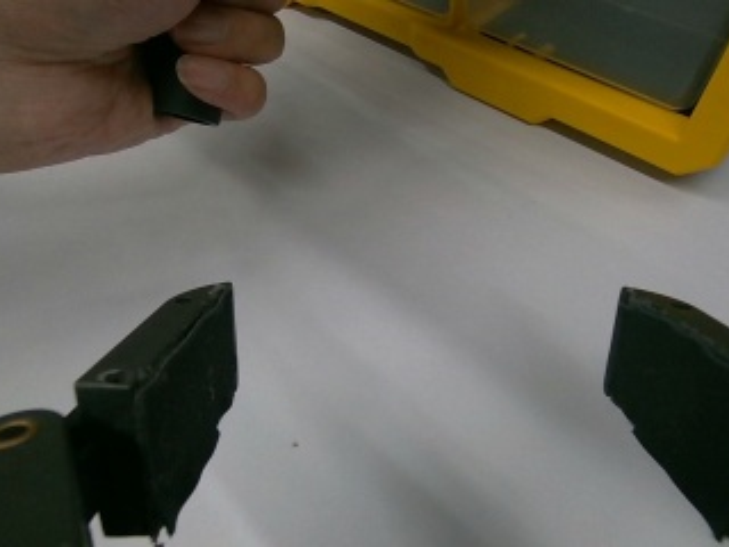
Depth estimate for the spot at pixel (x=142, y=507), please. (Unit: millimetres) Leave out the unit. 65
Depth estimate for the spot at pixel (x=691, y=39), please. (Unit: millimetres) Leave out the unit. 177
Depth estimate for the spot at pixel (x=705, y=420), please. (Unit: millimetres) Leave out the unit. 74
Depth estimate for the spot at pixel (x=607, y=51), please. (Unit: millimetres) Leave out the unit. 202
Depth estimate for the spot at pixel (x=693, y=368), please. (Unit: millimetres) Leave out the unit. 76
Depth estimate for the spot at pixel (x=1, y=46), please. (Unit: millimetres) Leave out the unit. 125
